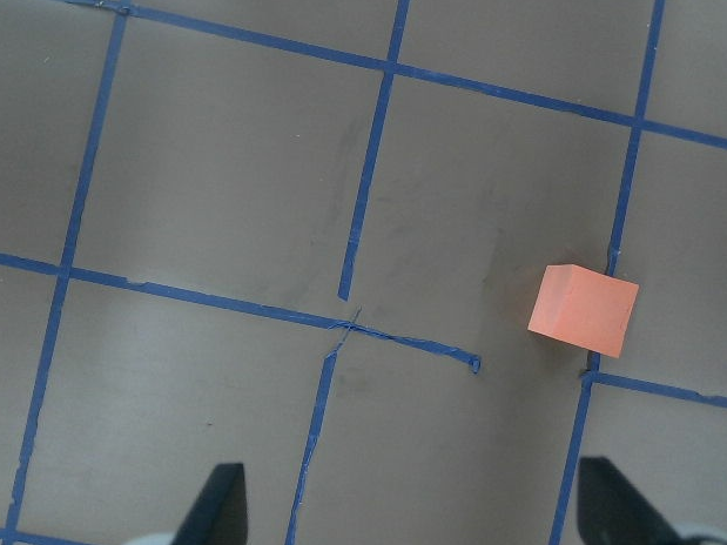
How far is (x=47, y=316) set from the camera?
0.48 meters

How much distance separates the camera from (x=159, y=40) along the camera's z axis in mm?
484

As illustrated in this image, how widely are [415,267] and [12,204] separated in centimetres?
35.8

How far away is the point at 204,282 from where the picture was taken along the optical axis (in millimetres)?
485

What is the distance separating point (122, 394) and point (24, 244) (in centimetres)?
15.6

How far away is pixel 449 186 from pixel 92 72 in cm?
33.2

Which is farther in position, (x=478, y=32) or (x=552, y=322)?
(x=478, y=32)

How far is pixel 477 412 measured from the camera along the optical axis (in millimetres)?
494

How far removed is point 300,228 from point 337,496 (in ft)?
0.80

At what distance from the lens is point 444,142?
495 millimetres

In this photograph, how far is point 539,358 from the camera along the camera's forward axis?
1.633ft

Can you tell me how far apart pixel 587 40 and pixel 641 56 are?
0.05m

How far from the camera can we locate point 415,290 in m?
0.49

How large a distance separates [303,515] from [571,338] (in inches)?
11.00

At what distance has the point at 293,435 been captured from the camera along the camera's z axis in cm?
48.7

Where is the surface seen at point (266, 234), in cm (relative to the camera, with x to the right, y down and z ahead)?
(-8.7, -3.4, 48.7)

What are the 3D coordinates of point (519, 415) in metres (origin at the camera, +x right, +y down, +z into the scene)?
(0.143, 0.130, 0.496)

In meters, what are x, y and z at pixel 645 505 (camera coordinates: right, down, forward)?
(0.061, 0.051, 0.117)

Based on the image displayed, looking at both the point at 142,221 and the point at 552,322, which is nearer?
the point at 552,322

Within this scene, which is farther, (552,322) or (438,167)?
(438,167)

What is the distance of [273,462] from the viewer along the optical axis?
1.595 feet
